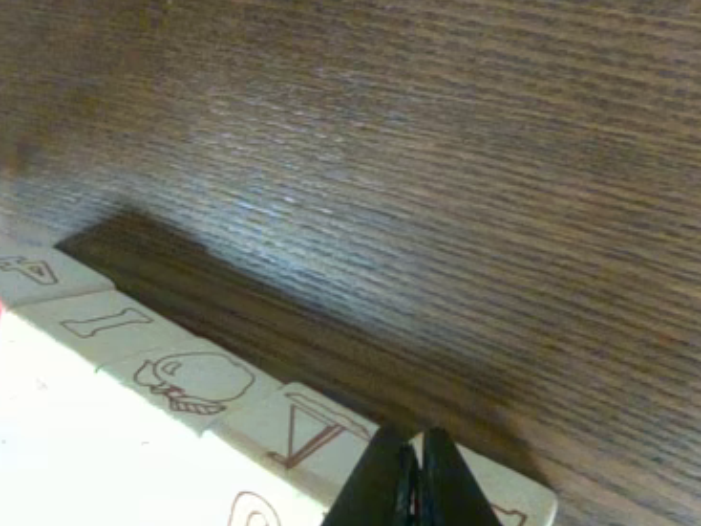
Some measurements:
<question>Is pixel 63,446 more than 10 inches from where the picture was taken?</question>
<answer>no</answer>
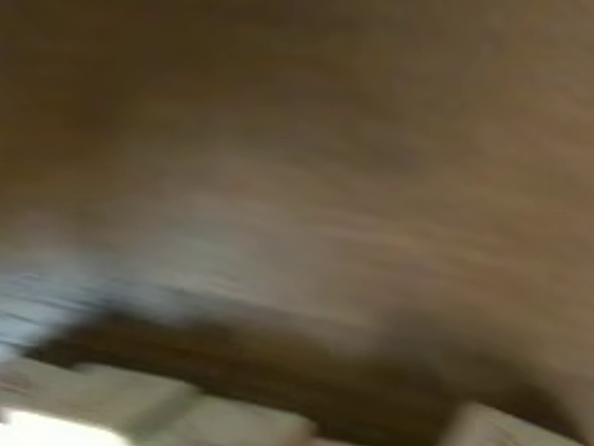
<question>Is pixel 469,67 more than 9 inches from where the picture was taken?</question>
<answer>no</answer>
